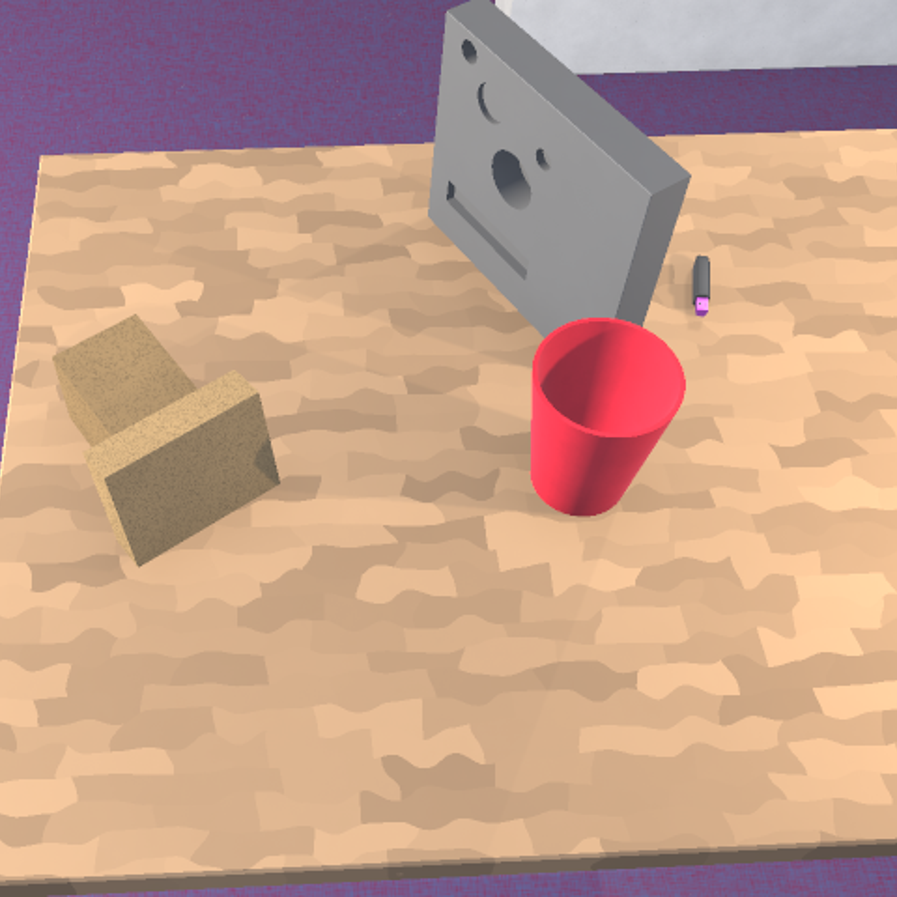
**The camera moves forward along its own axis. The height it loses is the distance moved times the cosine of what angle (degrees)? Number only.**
35

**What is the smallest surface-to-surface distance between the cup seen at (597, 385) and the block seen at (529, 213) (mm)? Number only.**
29

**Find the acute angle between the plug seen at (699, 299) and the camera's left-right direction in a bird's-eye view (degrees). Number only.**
84

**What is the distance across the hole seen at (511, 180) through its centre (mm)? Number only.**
42

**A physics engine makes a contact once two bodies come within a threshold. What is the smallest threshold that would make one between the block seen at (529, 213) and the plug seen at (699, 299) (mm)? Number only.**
73

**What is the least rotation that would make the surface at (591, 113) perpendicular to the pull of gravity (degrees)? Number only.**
0

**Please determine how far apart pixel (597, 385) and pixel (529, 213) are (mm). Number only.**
127

